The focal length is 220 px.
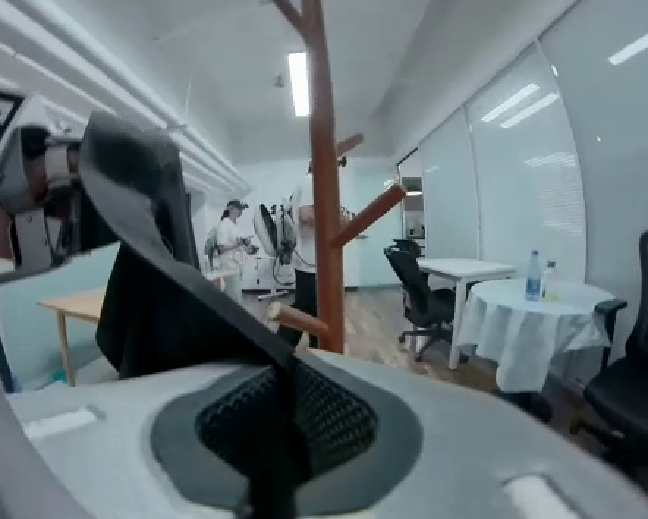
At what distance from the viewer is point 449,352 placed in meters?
1.901

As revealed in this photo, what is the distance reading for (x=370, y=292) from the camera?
4306 millimetres

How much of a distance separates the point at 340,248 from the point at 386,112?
4.843 m

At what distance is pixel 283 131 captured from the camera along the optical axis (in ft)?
12.849

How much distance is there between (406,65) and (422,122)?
89.6 centimetres

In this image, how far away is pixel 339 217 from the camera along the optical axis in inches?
10.27

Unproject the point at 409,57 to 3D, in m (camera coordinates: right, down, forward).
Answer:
(1.314, -2.750, 2.364)

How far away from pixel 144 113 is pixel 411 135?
3622 mm

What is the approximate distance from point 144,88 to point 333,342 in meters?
1.814

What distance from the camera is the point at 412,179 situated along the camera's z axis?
161.50 inches

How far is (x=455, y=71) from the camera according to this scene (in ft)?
6.169

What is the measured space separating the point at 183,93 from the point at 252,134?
1.931 meters

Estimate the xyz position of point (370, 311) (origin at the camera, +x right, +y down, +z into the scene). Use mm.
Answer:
(678, 757, 3238)

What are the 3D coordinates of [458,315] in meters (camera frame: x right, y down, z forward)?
(0.998, 0.423, 1.556)

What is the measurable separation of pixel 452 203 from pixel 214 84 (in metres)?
3.609

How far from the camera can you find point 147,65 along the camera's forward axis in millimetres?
1302

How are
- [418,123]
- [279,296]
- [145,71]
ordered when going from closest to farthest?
1. [145,71]
2. [418,123]
3. [279,296]

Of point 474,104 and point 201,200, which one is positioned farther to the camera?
point 201,200

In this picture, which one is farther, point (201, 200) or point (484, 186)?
point (201, 200)

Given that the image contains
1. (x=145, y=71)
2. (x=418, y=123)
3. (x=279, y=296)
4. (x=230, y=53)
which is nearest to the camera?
(x=145, y=71)

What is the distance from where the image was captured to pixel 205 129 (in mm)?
2785

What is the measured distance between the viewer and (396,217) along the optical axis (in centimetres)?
421.7

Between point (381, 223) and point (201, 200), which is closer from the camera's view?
point (201, 200)
